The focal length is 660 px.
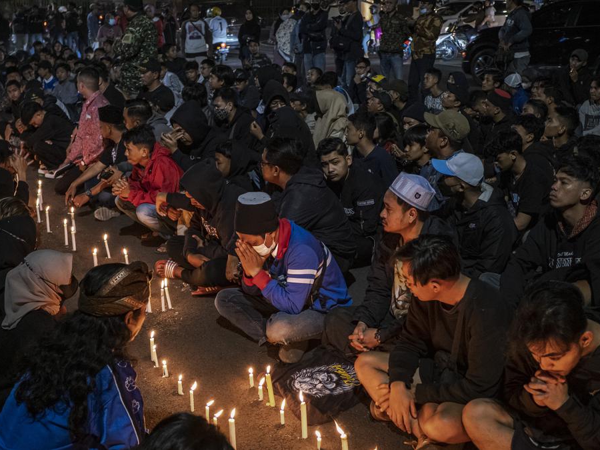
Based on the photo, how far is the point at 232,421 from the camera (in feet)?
12.9

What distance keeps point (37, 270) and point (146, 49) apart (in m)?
8.05

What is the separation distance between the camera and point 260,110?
10.6 m

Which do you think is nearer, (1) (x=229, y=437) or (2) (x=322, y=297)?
(1) (x=229, y=437)

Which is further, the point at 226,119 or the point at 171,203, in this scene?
the point at 226,119

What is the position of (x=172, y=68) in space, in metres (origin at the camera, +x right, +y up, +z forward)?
(-2.88, 3.54, 14.73)

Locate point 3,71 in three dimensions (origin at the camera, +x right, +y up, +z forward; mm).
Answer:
(-8408, 4370, 18321)

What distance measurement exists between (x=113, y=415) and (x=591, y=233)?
12.5ft

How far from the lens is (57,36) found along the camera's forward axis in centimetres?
2625

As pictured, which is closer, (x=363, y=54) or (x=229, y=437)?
(x=229, y=437)

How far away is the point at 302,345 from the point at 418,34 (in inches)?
379

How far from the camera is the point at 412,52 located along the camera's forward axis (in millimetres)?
13232

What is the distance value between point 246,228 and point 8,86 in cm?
1018

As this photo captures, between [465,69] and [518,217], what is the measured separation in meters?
11.6

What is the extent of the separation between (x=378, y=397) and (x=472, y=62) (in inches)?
544

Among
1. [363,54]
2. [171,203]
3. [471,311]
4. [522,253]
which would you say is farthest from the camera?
[363,54]

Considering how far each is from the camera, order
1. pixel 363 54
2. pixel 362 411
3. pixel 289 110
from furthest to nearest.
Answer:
pixel 363 54 → pixel 289 110 → pixel 362 411

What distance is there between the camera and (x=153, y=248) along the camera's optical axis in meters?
7.80

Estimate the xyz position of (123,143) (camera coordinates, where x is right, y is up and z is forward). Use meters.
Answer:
(-2.20, 1.02, 8.10)

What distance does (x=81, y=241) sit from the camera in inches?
320

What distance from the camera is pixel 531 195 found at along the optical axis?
6.45m

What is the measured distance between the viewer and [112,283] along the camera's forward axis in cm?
324

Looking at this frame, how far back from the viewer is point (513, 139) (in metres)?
6.65
